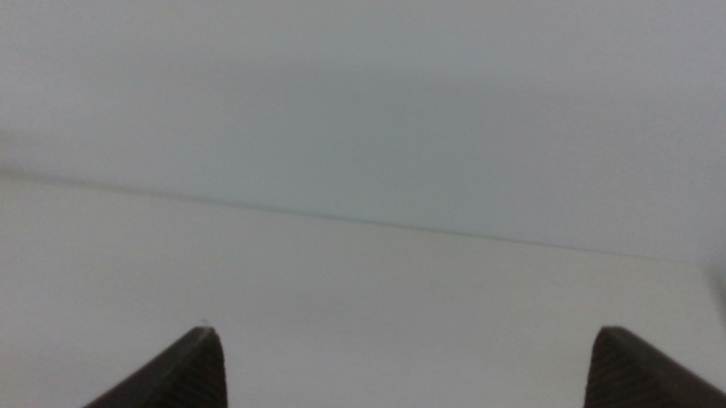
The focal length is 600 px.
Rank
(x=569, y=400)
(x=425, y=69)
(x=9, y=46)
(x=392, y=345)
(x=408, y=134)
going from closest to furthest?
1. (x=569, y=400)
2. (x=392, y=345)
3. (x=425, y=69)
4. (x=408, y=134)
5. (x=9, y=46)

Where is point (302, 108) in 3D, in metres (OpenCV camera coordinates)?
(-0.062, -0.099, 0.621)

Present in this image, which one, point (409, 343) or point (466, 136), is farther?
point (466, 136)

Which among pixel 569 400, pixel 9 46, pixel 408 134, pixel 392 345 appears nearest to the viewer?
pixel 569 400

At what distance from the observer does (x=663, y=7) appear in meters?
0.50

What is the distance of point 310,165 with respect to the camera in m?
0.66

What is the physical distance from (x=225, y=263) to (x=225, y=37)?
0.23 m

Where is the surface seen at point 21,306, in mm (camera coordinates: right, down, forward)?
(-308, 93, 540)

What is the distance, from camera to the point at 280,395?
1.510ft

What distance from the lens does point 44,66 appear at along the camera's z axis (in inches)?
26.05

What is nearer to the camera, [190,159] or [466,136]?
[466,136]

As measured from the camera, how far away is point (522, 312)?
552mm

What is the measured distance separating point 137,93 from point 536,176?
43.3cm

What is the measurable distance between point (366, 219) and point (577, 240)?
0.753 ft

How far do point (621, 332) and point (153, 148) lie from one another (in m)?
0.65

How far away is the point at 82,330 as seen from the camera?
20.34 inches

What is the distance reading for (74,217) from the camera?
67.2 cm

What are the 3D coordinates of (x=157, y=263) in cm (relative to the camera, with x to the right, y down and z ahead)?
(-20.6, 6.0, 60.0)

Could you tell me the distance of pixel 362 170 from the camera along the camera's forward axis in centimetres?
64.4

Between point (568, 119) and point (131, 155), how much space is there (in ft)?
1.59

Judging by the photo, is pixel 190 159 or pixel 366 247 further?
pixel 190 159

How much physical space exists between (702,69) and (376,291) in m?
0.35

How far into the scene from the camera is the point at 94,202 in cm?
69.8
